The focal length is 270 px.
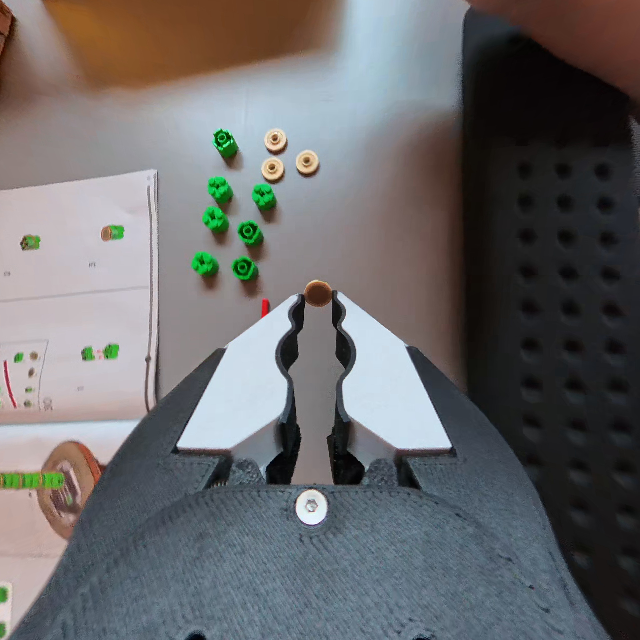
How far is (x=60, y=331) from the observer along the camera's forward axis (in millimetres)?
210

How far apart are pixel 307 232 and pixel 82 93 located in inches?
9.31

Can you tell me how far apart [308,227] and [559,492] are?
0.223m

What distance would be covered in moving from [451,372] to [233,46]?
0.308 metres

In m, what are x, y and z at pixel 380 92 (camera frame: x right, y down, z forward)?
(0.046, -0.173, 0.204)

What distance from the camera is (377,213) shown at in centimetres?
19.6

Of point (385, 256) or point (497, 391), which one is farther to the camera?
point (385, 256)

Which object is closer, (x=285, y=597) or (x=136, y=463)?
(x=285, y=597)

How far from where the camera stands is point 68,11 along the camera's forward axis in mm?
241

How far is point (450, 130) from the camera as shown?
0.196 metres

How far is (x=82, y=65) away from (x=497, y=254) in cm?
37.1

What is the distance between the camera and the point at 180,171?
8.47 inches

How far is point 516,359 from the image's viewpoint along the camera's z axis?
0.157 meters

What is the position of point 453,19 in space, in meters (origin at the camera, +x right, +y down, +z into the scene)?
(0.101, -0.228, 0.204)

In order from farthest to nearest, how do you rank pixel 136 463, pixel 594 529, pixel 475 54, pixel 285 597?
1. pixel 475 54
2. pixel 594 529
3. pixel 136 463
4. pixel 285 597

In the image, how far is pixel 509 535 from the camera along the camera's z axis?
4.9cm

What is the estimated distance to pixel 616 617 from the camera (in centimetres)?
14.1

